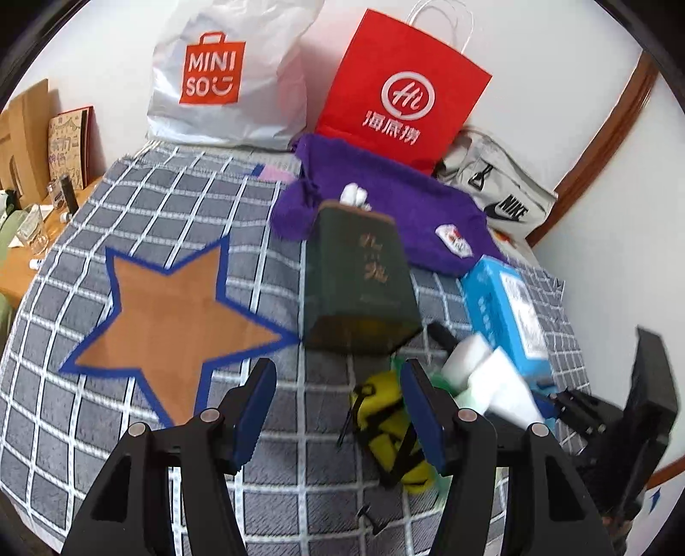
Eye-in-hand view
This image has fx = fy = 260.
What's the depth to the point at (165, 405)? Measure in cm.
14.0

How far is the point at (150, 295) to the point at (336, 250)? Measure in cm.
15.6

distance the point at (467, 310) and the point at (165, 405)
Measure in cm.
33.4

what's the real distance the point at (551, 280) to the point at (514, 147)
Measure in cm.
35.1

